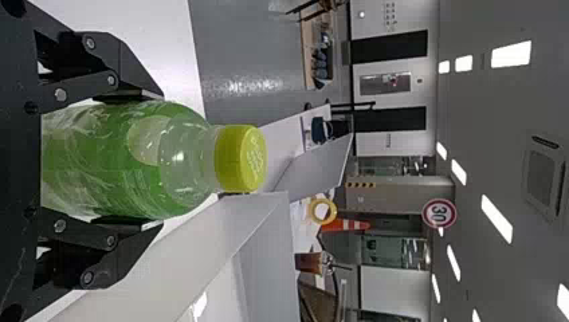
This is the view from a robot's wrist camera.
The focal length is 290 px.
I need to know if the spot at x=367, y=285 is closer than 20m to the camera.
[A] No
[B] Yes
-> B
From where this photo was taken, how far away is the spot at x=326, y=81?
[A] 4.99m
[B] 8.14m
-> A
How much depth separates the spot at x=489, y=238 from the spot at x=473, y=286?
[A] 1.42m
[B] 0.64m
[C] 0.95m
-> C
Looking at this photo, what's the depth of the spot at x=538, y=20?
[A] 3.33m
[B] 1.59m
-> A
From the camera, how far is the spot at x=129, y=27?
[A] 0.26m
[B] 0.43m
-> A
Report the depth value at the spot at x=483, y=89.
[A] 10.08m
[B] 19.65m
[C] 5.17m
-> C
